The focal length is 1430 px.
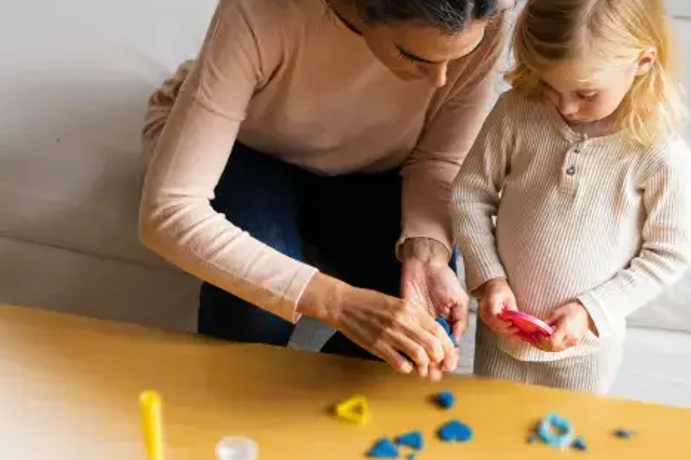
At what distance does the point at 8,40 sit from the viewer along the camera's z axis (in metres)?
1.93

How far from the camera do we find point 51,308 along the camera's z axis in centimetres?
185

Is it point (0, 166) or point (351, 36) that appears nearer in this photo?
point (351, 36)

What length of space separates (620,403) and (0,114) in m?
0.89

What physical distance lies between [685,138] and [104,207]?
724mm

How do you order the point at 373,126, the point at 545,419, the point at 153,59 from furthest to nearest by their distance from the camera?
the point at 153,59
the point at 373,126
the point at 545,419

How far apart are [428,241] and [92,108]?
0.54m

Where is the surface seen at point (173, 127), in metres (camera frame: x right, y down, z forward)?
(-0.17, -0.10, 1.46)

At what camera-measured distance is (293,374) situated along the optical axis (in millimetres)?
1375

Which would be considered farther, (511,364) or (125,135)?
(125,135)

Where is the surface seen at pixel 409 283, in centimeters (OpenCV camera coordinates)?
(7, 6, 148)

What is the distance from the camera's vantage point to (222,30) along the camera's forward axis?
1.44 meters

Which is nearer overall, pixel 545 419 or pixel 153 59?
pixel 545 419

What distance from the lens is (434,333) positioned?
1.34 m

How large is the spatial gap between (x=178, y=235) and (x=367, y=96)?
0.26 meters

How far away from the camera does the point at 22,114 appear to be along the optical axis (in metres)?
1.81

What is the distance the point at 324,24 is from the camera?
1.45m

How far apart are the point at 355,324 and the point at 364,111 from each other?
28cm

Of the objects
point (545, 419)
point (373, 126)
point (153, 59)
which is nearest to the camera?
point (545, 419)

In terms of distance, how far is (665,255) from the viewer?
138 cm

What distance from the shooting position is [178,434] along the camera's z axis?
4.25ft

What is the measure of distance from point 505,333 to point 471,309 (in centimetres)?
30

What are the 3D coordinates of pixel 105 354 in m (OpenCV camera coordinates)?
(-0.23, 0.12, 1.39)
